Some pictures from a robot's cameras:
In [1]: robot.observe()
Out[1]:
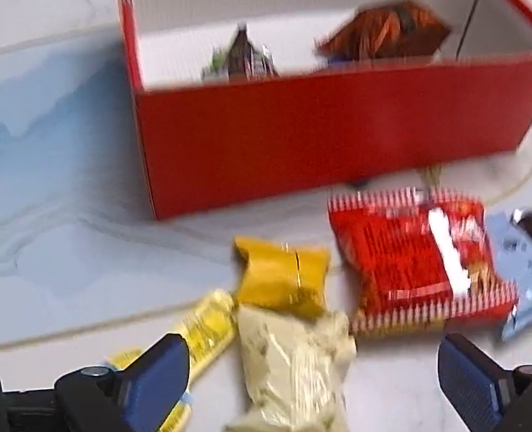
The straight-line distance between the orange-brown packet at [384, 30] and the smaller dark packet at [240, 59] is 4.5 inches.
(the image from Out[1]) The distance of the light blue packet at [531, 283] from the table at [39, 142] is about 13.8 inches.
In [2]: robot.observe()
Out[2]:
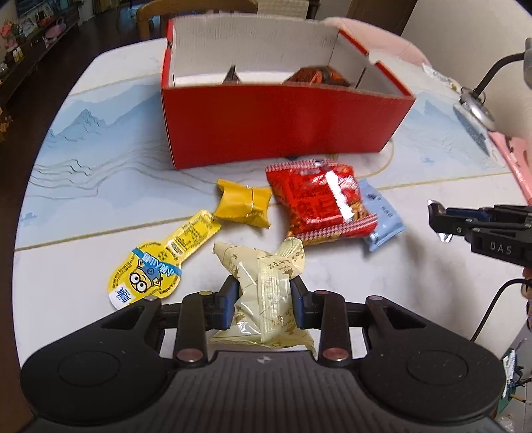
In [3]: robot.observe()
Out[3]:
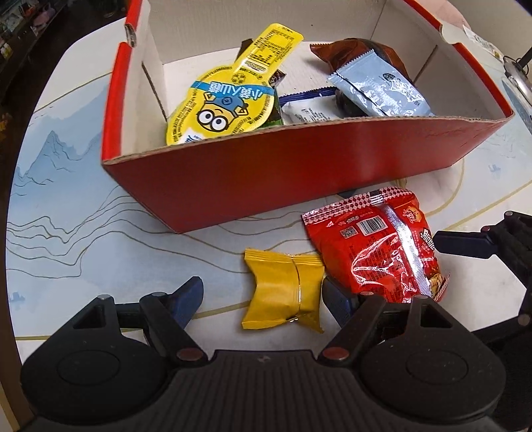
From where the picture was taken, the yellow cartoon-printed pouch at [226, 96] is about 5.3 inches away.
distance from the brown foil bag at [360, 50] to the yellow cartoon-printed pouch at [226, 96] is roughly 5.9 inches
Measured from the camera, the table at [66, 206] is 7.0 inches away.
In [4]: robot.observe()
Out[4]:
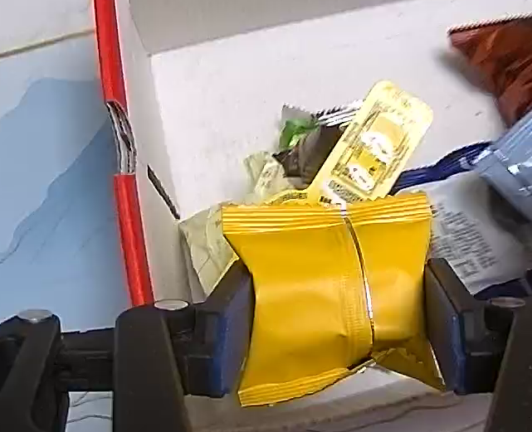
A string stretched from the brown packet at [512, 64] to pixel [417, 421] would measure 7.0 inches.
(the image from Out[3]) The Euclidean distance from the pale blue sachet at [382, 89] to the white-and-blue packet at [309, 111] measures 2.6 inches.
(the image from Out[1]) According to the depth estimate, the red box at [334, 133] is 11.9 inches from the camera.
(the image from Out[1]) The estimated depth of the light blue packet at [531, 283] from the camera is 11.3 inches.
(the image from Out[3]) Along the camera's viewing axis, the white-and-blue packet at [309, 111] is 7.6 inches out.
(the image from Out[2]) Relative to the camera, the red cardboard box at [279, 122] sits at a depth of 9.1 inches.
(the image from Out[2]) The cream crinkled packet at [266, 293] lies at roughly 5.3 inches from the camera.
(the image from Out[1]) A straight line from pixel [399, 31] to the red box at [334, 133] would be 5.1 inches long.
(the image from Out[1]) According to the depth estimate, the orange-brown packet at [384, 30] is 14.4 inches from the camera.
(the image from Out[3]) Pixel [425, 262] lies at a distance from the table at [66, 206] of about 11.9 inches.
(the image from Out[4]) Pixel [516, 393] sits 2.9 inches from the camera.
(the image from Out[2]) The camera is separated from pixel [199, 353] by 2.4 inches.
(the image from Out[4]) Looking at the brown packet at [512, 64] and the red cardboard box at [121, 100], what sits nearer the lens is the red cardboard box.
